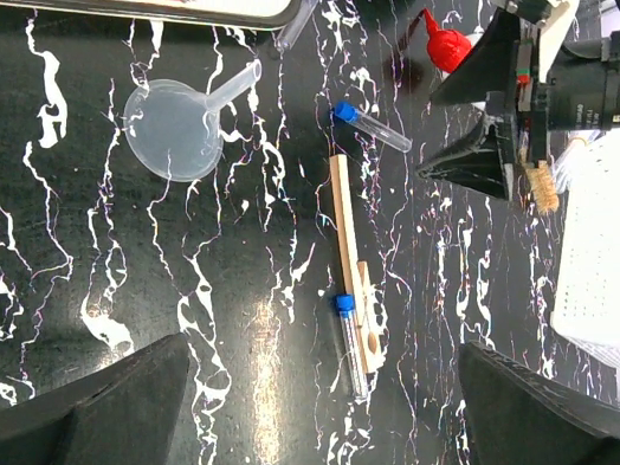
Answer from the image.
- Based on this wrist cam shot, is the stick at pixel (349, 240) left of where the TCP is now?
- No.
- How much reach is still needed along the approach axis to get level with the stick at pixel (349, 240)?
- Approximately 18.4cm.
